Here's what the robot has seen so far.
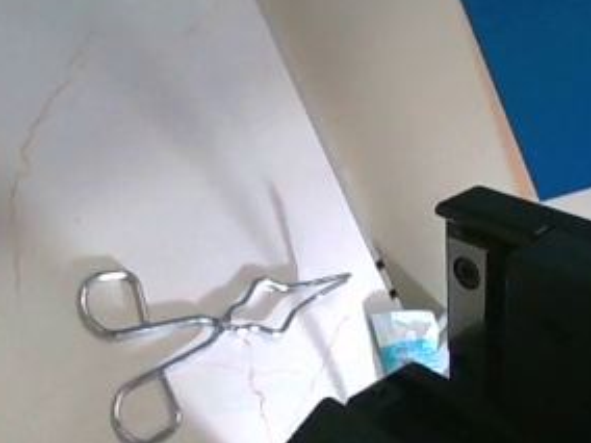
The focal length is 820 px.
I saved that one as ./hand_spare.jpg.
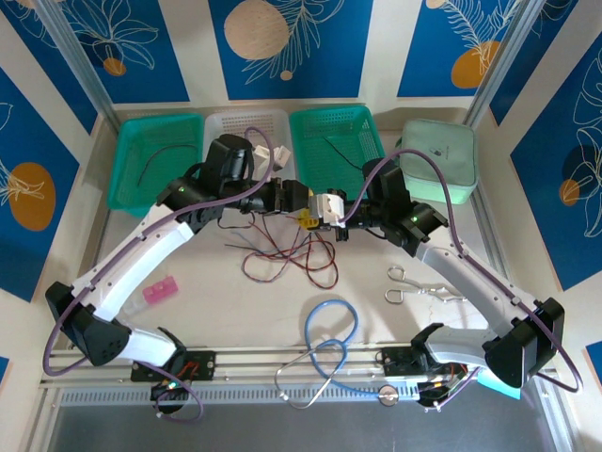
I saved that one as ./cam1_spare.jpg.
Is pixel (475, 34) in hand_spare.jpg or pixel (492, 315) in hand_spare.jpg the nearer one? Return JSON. {"answer": "pixel (492, 315) in hand_spare.jpg"}
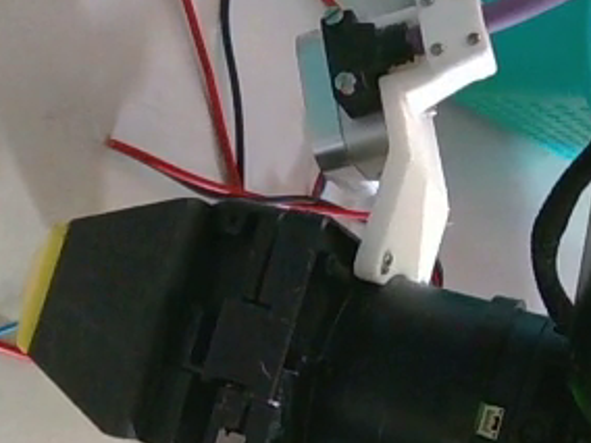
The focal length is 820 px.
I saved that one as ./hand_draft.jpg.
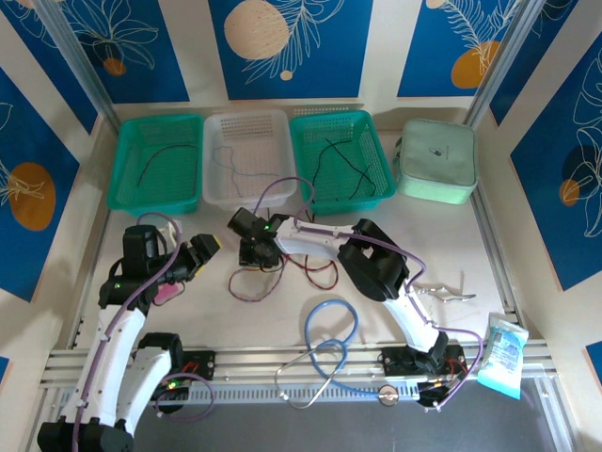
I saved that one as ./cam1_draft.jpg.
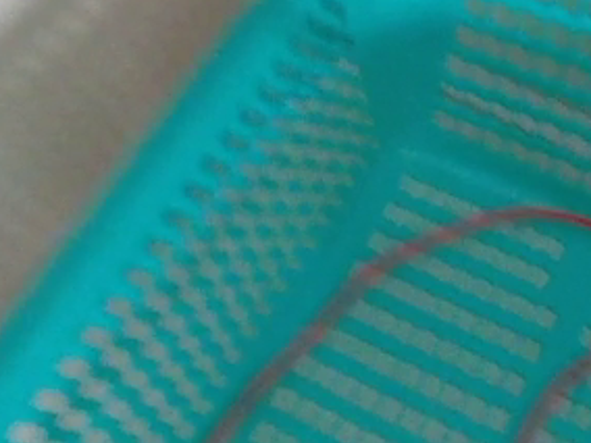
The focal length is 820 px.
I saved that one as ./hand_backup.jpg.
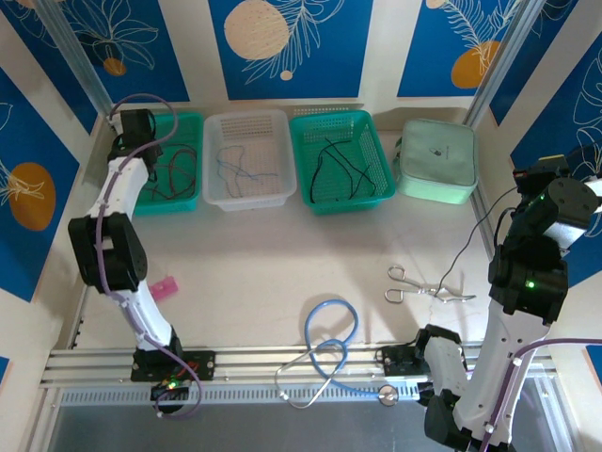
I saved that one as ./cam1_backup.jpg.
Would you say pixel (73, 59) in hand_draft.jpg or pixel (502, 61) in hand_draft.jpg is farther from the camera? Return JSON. {"answer": "pixel (502, 61) in hand_draft.jpg"}
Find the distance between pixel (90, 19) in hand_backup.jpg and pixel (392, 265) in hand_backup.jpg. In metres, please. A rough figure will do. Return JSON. {"answer_m": 0.15}
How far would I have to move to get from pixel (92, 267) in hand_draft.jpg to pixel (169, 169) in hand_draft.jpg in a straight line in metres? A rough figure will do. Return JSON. {"answer_m": 0.10}
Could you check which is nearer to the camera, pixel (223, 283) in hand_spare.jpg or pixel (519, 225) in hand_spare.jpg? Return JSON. {"answer": "pixel (519, 225) in hand_spare.jpg"}
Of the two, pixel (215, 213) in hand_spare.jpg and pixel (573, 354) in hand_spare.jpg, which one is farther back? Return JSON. {"answer": "pixel (215, 213) in hand_spare.jpg"}
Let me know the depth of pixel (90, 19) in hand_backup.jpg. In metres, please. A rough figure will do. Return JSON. {"answer_m": 0.31}
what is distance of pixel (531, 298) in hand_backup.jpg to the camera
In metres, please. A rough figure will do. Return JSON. {"answer_m": 0.31}
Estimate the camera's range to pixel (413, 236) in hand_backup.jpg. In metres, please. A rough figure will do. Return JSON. {"answer_m": 0.33}
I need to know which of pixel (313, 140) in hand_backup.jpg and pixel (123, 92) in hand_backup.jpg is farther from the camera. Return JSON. {"answer": "pixel (123, 92) in hand_backup.jpg"}
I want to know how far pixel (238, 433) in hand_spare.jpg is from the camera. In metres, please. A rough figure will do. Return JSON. {"answer_m": 0.53}
